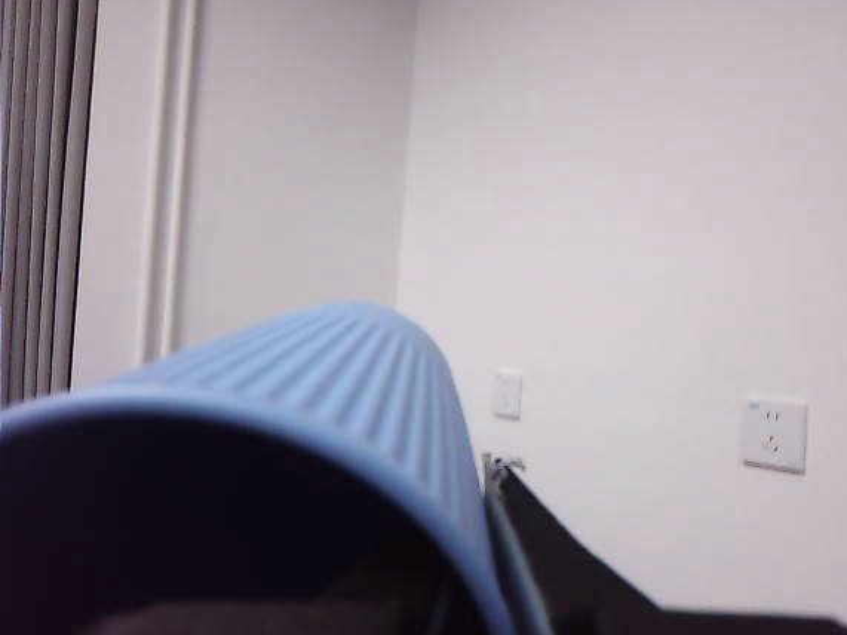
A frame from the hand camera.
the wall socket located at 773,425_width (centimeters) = 9
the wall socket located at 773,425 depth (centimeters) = 93
